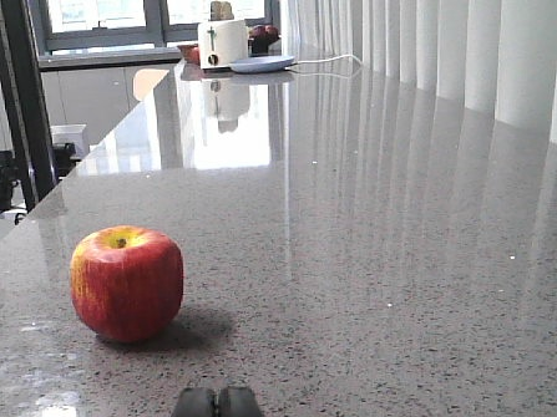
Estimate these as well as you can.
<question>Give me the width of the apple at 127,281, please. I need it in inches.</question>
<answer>2.7</answer>
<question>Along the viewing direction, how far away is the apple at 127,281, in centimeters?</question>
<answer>35.7</answer>
